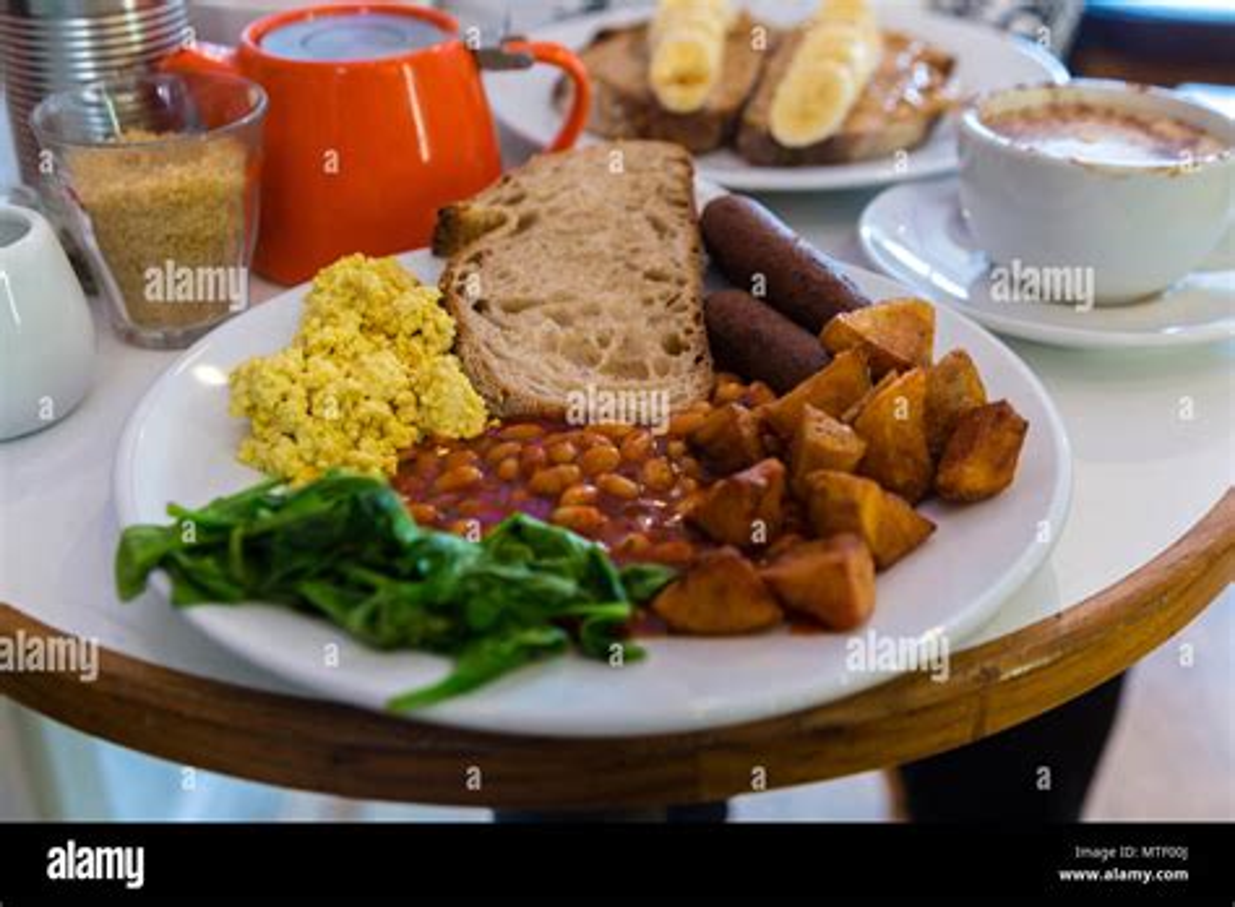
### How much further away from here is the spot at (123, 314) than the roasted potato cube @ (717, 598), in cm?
From the camera, the spot at (123, 314) is more distant than the roasted potato cube @ (717, 598) by 16.4 centimetres.

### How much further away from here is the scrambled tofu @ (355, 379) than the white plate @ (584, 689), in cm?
From the camera, the scrambled tofu @ (355, 379) is more distant than the white plate @ (584, 689) by 9.6 centimetres.

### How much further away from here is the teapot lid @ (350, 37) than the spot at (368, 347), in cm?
From the camera, the teapot lid @ (350, 37) is more distant than the spot at (368, 347) by 12.3 centimetres.

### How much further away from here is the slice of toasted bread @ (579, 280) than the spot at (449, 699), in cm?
From the camera, the slice of toasted bread @ (579, 280) is more distant than the spot at (449, 699) by 19.7 centimetres.

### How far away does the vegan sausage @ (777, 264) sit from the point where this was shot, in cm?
Looking through the camera, the vegan sausage @ (777, 264) is about 70.8 centimetres away.

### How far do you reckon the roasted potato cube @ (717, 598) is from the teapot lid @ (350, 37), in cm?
distance from the roasted potato cube @ (717, 598) to the teapot lid @ (350, 37) is roughly 31.5 centimetres

